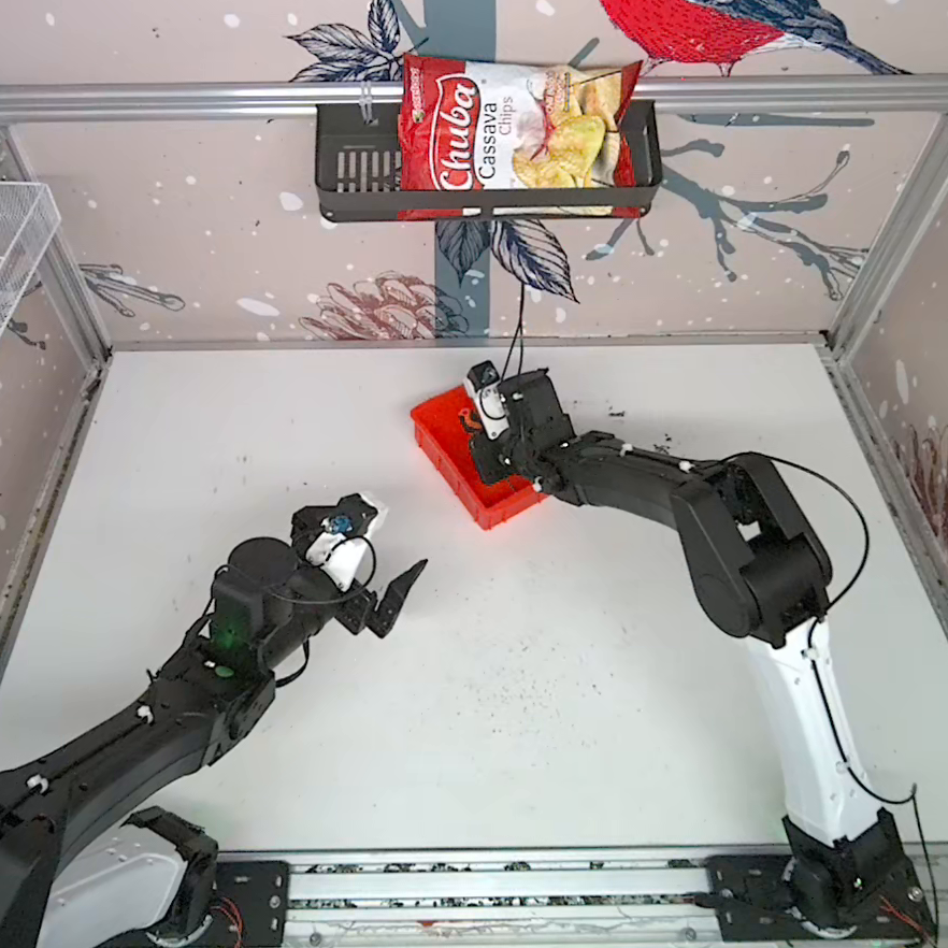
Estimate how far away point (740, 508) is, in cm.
66.8
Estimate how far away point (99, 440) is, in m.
1.138
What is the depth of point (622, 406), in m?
1.160
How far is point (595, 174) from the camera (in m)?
0.892
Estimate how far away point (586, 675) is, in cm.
89.4
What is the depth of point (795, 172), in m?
1.063
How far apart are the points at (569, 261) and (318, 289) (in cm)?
38.5
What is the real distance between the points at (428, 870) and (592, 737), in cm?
21.9
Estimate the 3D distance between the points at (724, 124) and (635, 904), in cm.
90.2
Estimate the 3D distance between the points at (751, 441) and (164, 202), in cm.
89.1
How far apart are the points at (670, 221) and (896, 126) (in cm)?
29.4
